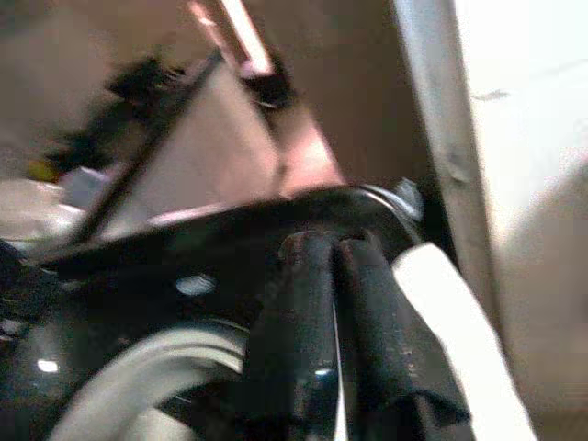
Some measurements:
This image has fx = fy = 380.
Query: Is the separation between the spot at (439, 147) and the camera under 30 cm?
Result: No.
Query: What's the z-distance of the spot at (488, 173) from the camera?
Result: 42.0 cm.
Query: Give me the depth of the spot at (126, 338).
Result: 47.0 cm.
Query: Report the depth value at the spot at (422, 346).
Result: 6.2 cm.
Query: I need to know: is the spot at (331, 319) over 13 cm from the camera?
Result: No.
